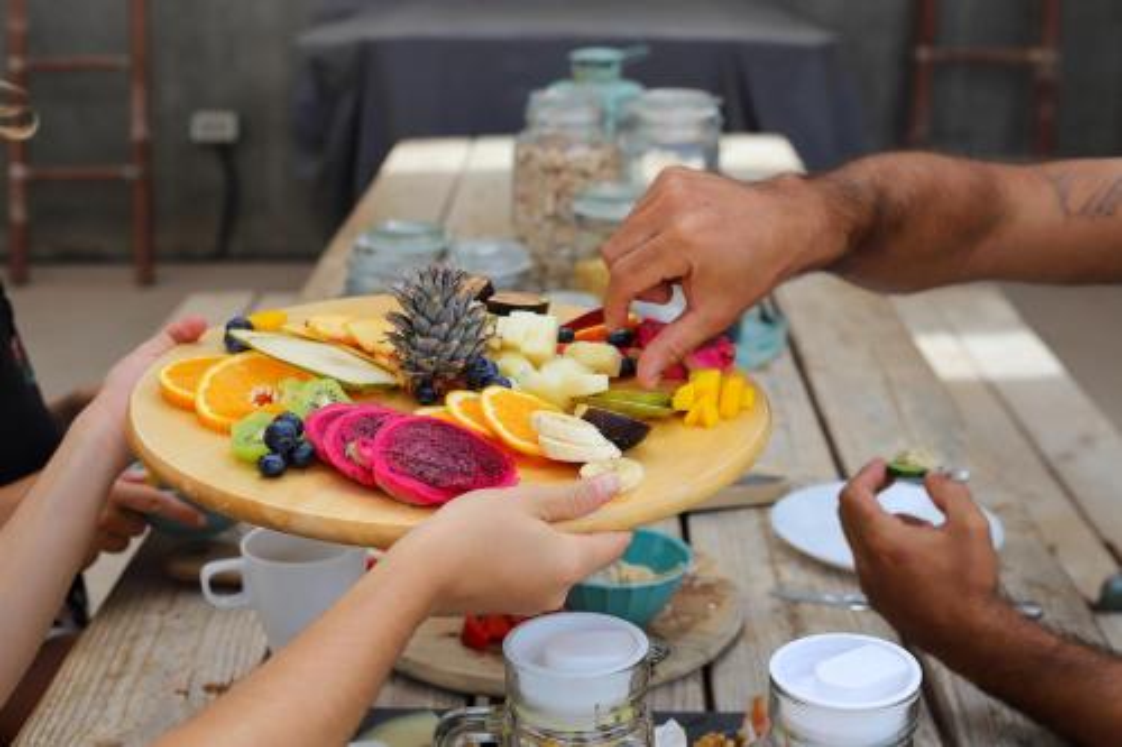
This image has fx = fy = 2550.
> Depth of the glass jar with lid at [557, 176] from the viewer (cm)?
270.4 centimetres
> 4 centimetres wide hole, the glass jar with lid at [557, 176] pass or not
Nope
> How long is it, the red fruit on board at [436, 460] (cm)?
9.7 centimetres
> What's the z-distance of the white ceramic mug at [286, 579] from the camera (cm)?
172.1 centimetres
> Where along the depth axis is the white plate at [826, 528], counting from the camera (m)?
2.014 metres
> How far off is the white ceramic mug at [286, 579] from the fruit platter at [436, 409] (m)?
0.154 metres
